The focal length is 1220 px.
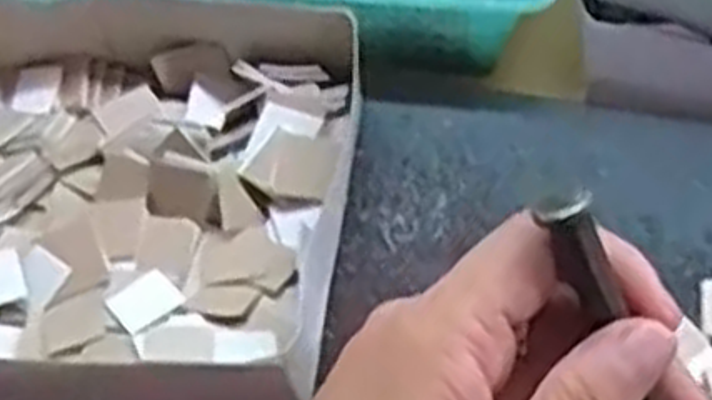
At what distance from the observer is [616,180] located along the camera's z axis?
39.9 centimetres

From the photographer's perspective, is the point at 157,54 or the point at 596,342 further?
the point at 157,54

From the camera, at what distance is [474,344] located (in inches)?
10.90

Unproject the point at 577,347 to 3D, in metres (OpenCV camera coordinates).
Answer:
(0.052, 0.035, 0.286)

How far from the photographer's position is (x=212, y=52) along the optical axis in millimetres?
412

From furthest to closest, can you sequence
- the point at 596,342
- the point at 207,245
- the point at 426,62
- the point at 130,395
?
the point at 426,62
the point at 207,245
the point at 130,395
the point at 596,342

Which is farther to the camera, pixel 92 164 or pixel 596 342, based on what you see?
pixel 92 164

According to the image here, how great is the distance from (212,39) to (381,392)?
0.17 metres

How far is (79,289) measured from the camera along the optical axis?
37.6 cm

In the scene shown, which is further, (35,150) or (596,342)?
(35,150)

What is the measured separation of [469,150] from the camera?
411 mm

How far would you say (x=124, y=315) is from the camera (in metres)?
0.36

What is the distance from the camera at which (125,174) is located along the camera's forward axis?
390 millimetres

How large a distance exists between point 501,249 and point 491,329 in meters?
0.02

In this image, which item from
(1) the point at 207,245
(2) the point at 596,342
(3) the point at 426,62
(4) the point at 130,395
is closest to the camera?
(2) the point at 596,342

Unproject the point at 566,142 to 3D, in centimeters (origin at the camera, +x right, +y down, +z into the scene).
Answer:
(7.2, -2.0, 41.3)

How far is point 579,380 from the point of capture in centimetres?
27.9

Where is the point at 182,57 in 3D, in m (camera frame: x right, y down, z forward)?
(-0.059, -0.048, 0.414)

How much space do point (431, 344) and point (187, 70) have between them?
6.88 inches

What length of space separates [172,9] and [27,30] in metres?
0.05

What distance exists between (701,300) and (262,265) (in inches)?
5.27

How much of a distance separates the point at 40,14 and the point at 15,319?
0.337ft

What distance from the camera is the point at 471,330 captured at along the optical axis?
276mm
